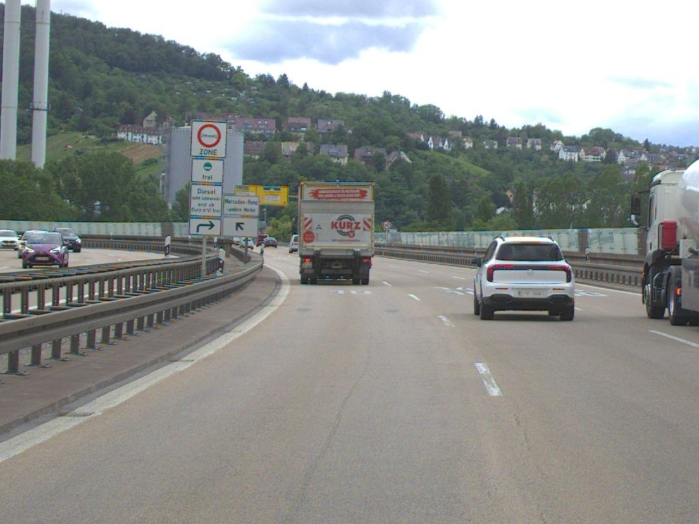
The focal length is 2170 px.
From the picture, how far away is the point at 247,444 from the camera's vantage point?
16.4 meters

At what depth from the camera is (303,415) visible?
62.7 feet

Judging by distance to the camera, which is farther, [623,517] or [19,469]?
[19,469]

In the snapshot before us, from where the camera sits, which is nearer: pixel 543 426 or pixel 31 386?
pixel 543 426

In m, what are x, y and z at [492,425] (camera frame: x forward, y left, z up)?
(18.30, -1.21, -1.37)

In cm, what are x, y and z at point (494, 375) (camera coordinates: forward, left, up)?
(2509, -168, -131)

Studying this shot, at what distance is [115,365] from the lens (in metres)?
24.5

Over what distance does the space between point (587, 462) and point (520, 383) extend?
862cm

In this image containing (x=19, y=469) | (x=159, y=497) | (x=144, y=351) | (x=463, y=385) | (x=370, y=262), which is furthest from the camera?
(x=370, y=262)

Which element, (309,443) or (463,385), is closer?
(309,443)

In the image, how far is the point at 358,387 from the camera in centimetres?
2285

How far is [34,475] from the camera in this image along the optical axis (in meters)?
14.2

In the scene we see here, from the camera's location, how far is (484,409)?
20.0m

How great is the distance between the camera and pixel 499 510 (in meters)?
12.5

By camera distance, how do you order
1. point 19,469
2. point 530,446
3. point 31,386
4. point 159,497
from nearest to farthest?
point 159,497
point 19,469
point 530,446
point 31,386

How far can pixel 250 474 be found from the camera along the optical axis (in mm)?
14346

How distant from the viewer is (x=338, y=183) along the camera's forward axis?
7366 centimetres

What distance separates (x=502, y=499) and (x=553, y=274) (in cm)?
2884

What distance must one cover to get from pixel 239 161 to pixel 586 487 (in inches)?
1426

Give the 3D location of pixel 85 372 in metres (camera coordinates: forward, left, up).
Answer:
(23.17, 2.80, -1.17)

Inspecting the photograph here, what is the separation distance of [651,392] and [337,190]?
169 feet

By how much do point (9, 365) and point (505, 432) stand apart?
5613 mm

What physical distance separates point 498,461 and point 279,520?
3.66 meters
